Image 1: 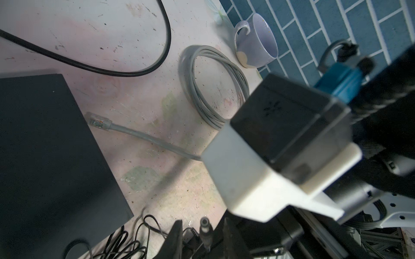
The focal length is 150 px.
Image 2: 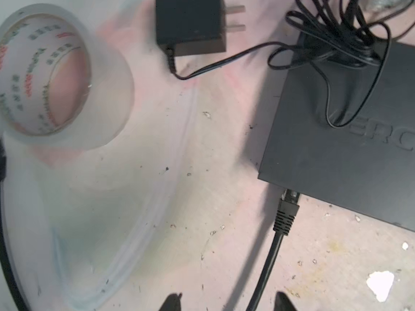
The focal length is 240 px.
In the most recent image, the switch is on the right.
